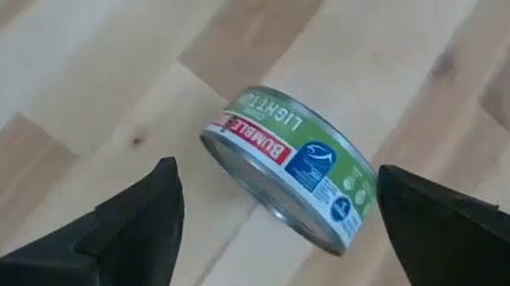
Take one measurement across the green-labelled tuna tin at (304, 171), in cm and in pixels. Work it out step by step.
Physical size ≈ 7.3 cm
Opposite edges: (228, 105), (361, 221)
Size in the image = √((361 − 228)² + (221 − 105)²) = 176 px
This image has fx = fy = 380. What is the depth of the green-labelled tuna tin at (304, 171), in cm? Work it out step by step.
Depth = focal length × physical size ÷ size in the image = 380 × 7.3 ÷ 176 = 15.8 cm
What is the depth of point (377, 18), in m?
0.253
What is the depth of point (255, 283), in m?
0.218
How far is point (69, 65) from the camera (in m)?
0.201
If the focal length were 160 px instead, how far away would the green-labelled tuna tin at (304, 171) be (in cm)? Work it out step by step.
Depth = focal length × physical size ÷ size in the image = 160 × 7.3 ÷ 176 = 6.6 cm
